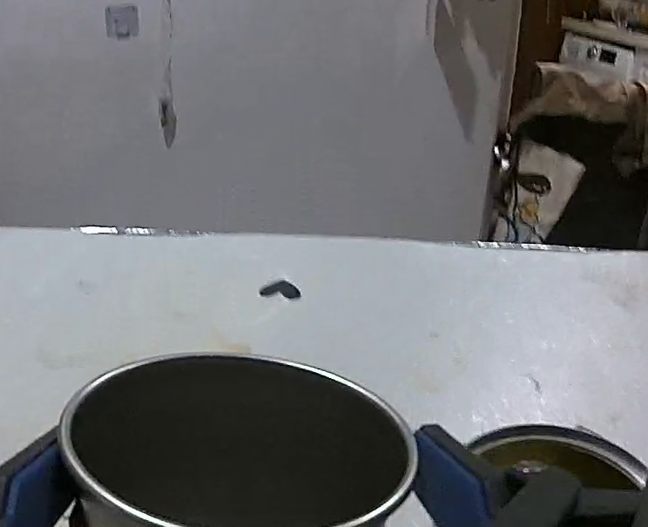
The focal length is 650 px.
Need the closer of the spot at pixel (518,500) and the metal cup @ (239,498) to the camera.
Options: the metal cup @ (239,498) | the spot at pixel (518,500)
the spot at pixel (518,500)
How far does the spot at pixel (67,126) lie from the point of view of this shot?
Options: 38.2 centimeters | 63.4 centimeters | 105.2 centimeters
105.2 centimeters
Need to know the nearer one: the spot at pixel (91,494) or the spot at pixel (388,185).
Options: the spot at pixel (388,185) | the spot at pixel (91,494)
the spot at pixel (91,494)
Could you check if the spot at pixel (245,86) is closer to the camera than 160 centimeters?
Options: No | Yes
Yes
